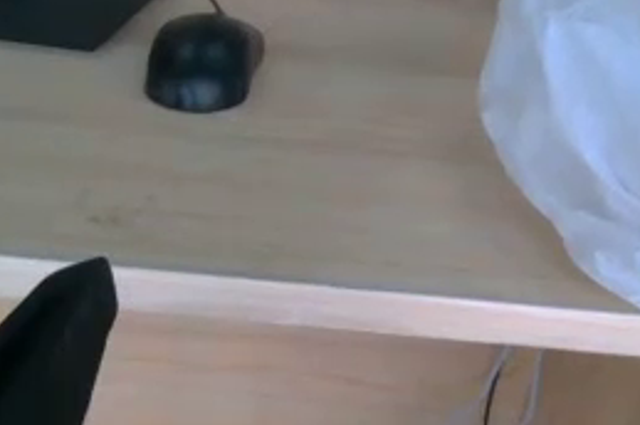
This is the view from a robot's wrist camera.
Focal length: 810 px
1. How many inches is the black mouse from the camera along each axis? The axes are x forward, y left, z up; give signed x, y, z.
(15.9, 3.1, 5.5)
